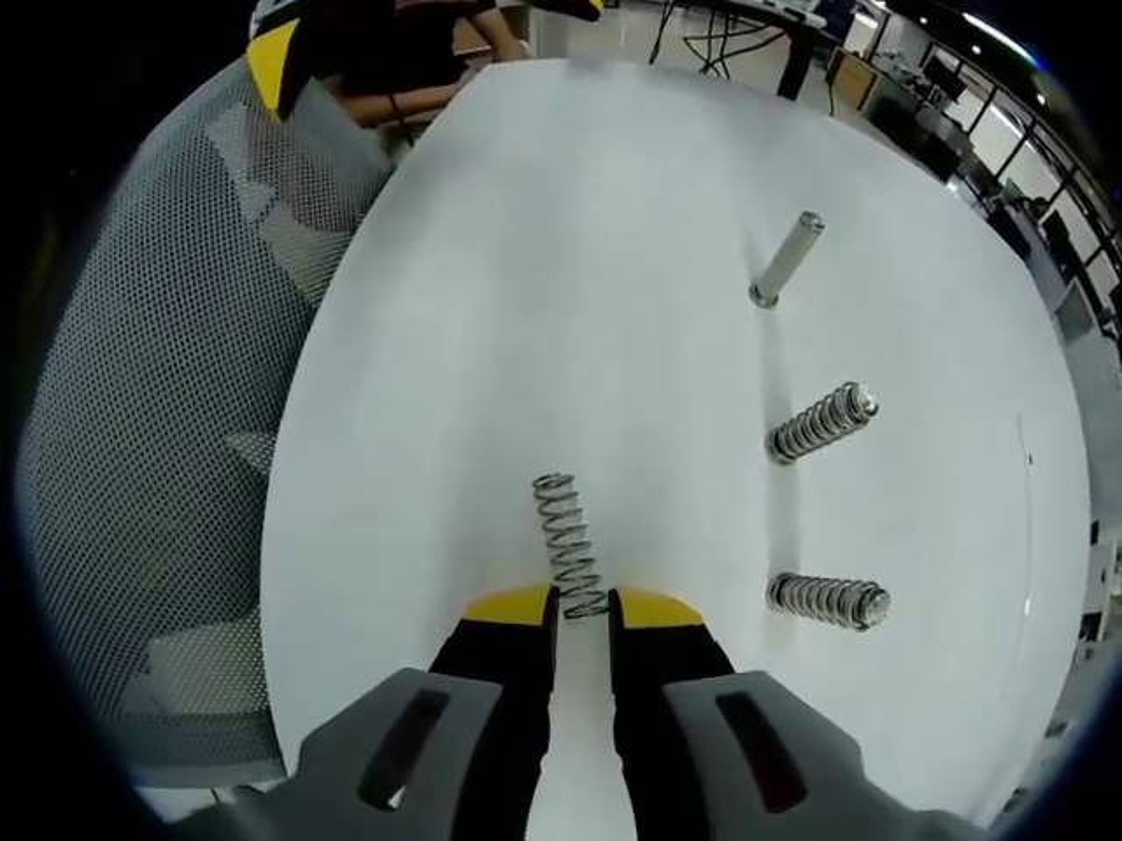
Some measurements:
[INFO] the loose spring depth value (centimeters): 13
